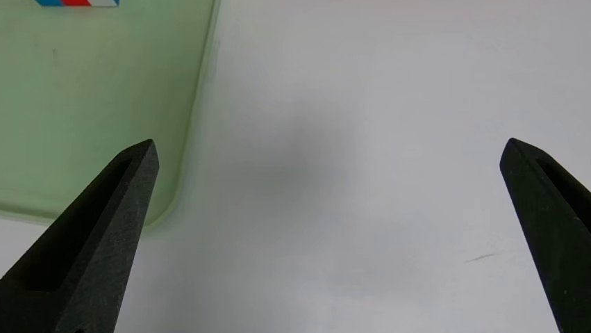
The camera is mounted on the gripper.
Relative to the camera, pixel (x=15, y=220) sits at a depth of 289 mm.
Looking through the camera, pixel (x=5, y=290) is about 70 mm away.
Pixel (x=105, y=52) has a depth from the camera of 311 mm.
The straight-line distance between pixel (x=245, y=28) and pixel (x=105, y=52) is 98 mm.
Relative to the camera, pixel (x=245, y=28) sits at a depth of 318 mm.
The distance from the camera to pixel (x=501, y=200) comes out to 299 mm.
The depth of pixel (x=375, y=256) is 290 mm.
The camera is separated from pixel (x=312, y=138) by 304 mm.
